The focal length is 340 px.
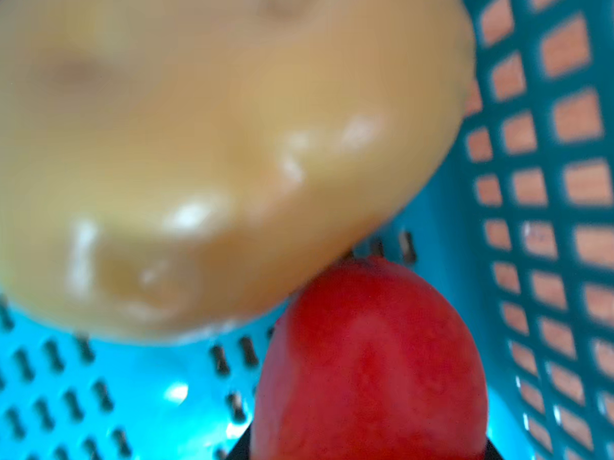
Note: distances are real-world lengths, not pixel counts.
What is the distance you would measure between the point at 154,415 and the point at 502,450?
0.11 m

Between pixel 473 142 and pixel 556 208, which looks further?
pixel 473 142

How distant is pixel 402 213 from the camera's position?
97 mm

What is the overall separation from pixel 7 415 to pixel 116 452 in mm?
33

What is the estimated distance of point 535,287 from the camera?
0.238 ft

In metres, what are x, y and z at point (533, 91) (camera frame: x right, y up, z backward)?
(0.042, 0.024, -0.058)

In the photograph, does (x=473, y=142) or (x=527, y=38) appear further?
(x=473, y=142)

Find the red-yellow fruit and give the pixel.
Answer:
(372, 394)

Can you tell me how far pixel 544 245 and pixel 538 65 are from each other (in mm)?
34

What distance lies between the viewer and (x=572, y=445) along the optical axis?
0.241 ft

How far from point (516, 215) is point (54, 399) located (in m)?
0.14

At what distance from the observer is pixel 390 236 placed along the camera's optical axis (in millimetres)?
98

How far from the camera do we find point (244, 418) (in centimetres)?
11.3

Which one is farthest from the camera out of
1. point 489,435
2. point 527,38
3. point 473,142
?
point 489,435

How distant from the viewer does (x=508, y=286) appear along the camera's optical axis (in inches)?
3.24

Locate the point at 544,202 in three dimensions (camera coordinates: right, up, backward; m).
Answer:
(0.048, 0.005, -0.062)

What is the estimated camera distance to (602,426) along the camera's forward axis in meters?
0.06

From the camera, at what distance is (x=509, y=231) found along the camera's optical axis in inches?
3.00
